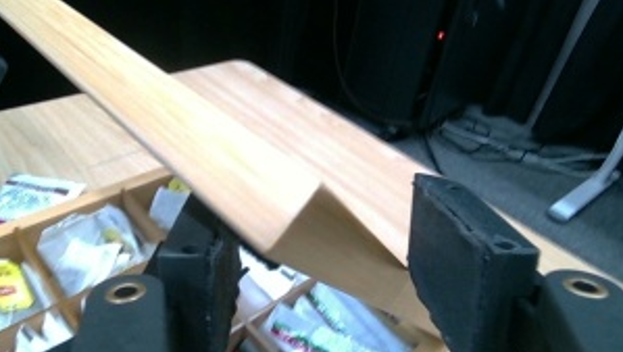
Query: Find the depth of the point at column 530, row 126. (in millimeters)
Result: The point at column 530, row 126 sits about 2137 millimeters away.
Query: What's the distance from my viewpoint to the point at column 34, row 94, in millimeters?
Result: About 967 millimeters.
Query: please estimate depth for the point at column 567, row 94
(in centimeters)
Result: About 192.8 centimeters from the camera.
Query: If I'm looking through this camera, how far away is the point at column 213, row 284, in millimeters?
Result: The point at column 213, row 284 sits about 72 millimeters away.
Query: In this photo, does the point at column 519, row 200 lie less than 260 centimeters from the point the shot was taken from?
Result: Yep
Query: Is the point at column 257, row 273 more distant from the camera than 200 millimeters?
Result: Yep
